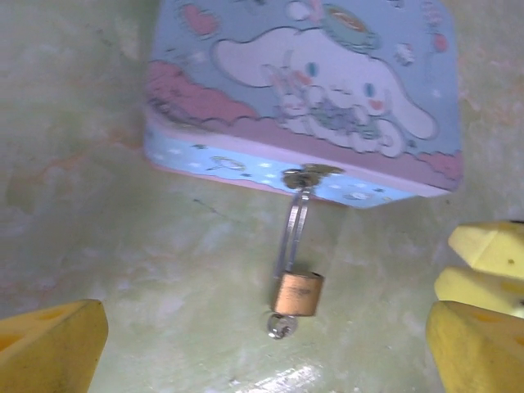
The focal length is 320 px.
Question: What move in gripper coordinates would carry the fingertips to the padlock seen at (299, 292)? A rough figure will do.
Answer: 0.02 metres to the right; 0.07 metres down; 0.07 metres forward

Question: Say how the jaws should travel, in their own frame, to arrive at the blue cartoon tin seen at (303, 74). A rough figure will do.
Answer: 0.02 metres to the right; 0.05 metres up; 0.09 metres forward

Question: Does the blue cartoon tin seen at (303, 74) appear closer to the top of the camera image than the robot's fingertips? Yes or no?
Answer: yes

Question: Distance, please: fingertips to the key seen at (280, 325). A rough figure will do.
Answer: about 0.12 metres

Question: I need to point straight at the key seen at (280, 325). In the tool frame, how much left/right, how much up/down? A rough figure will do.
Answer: 0.01 metres to the right; 0.10 metres down

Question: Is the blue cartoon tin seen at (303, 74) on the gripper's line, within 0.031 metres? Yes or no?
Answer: no

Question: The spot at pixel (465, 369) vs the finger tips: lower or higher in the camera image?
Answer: lower

